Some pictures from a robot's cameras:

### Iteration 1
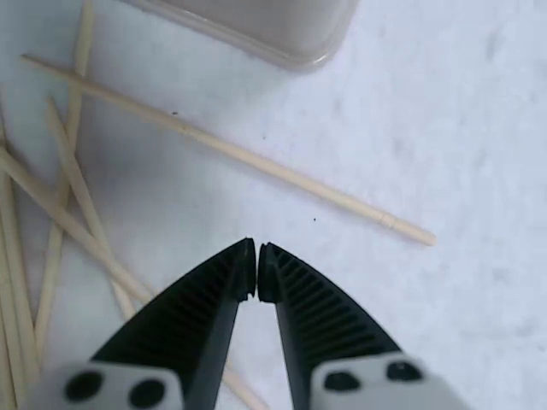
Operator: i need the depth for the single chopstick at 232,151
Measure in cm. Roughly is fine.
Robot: approximately 17 cm
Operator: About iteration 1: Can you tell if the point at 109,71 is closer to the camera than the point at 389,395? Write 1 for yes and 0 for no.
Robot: 0
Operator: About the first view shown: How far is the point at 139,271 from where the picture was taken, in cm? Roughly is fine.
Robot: approximately 18 cm

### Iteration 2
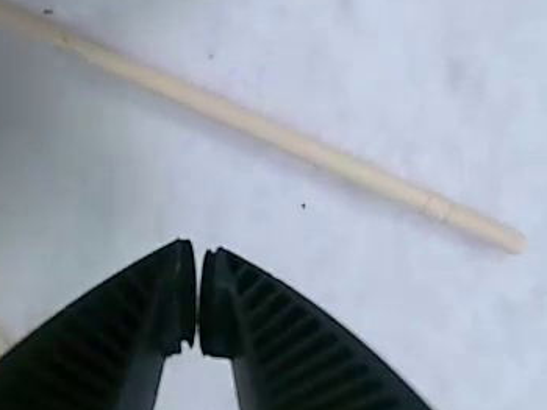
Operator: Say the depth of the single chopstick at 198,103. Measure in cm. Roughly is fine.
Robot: approximately 17 cm
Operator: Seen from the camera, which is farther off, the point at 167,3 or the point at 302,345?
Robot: the point at 167,3
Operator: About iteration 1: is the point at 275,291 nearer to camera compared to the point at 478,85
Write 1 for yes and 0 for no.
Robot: 1

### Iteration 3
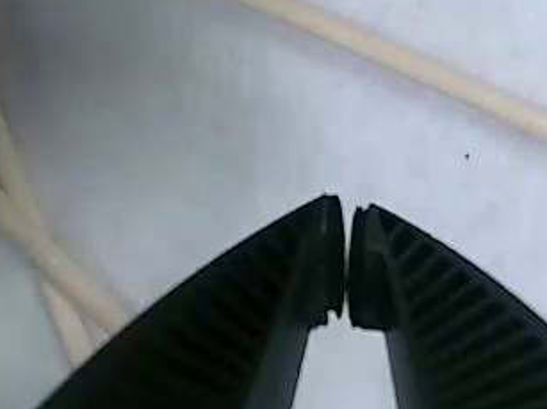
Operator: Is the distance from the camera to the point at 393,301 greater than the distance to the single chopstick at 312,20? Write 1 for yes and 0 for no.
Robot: 0

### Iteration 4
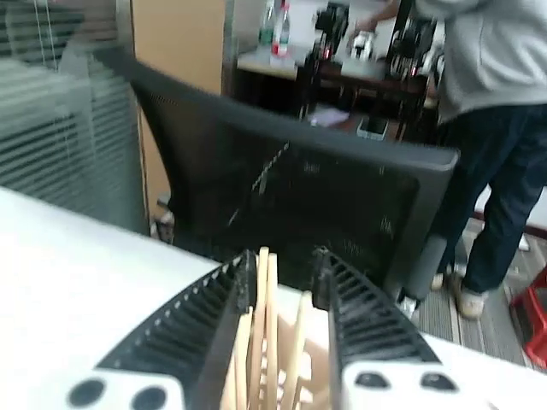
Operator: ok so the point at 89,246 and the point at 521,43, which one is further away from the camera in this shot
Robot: the point at 521,43
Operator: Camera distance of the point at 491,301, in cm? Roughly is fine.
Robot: approximately 147 cm
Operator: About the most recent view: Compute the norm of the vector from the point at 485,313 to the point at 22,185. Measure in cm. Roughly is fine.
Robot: approximately 148 cm
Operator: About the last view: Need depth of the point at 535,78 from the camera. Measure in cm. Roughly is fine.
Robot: approximately 89 cm

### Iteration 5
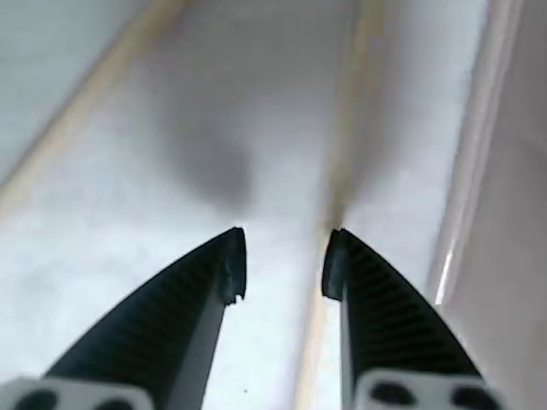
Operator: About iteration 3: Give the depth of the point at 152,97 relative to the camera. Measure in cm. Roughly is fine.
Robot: approximately 18 cm
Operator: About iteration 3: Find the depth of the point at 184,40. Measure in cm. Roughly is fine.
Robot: approximately 17 cm
